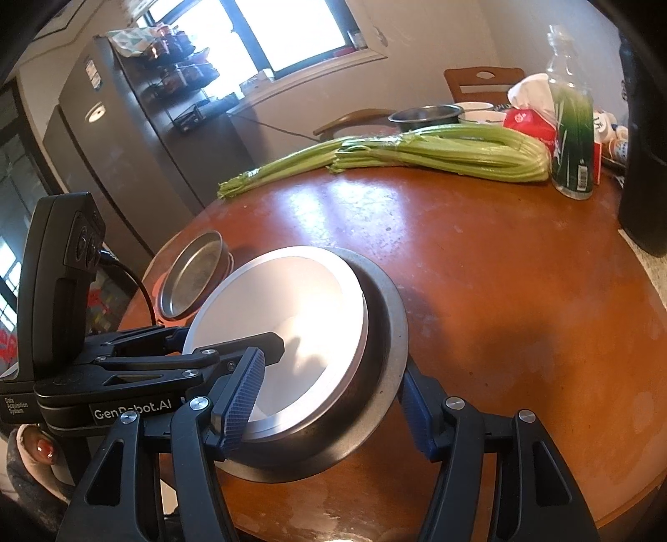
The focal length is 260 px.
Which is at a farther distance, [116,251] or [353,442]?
[116,251]

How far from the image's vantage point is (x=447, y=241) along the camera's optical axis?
0.814 ft

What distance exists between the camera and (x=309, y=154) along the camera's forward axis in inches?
20.80

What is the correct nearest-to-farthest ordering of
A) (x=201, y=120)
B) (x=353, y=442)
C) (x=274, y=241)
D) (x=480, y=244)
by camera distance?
(x=353, y=442) → (x=480, y=244) → (x=274, y=241) → (x=201, y=120)

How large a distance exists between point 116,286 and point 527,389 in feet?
7.06

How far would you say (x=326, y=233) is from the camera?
339 millimetres

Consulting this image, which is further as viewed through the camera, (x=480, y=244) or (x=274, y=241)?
(x=274, y=241)

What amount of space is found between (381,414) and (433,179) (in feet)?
1.17

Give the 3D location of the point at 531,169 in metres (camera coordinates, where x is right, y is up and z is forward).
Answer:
(0.263, 0.150, 0.232)

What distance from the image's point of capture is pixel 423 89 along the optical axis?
0.96 metres

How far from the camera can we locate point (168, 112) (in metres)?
0.76

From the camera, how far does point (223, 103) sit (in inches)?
36.06

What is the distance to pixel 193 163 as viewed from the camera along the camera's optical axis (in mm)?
935

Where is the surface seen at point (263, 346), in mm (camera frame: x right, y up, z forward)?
(-37, -35, 141)

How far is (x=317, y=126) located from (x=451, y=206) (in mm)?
1228

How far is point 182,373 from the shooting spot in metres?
0.09

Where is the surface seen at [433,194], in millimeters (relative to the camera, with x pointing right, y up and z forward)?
(142, 124, 316)

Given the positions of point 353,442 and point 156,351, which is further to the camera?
point 156,351

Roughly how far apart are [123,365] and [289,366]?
96 millimetres

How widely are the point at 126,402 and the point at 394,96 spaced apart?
4.759ft

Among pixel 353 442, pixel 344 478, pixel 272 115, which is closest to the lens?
pixel 353 442

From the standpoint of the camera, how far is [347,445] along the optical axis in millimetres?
84

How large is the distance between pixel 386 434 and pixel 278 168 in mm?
592
